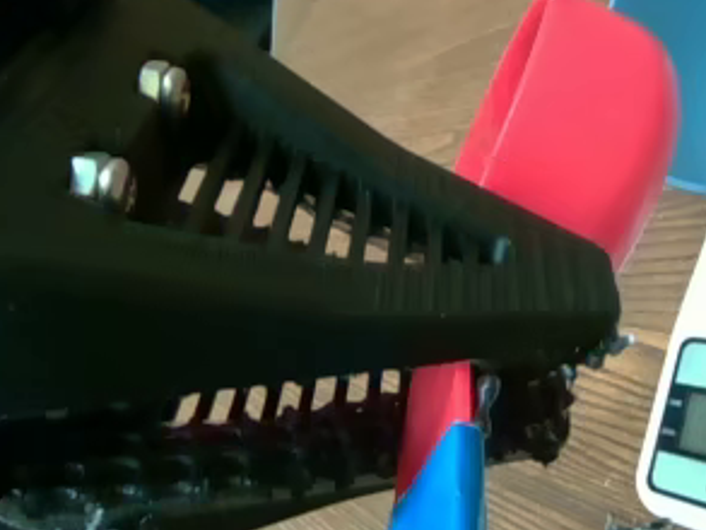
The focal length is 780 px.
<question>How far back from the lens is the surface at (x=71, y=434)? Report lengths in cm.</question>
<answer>Close to 10 cm.</answer>
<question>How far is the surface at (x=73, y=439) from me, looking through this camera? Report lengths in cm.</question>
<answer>Its depth is about 10 cm.</answer>
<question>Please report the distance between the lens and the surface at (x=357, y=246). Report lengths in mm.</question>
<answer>Maybe 90 mm.</answer>
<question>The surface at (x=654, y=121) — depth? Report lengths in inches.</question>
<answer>It's 5 in away.</answer>
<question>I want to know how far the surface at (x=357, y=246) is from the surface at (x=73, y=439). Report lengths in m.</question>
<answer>About 0.04 m.</answer>
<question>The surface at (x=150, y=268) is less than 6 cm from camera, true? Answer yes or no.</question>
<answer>no</answer>
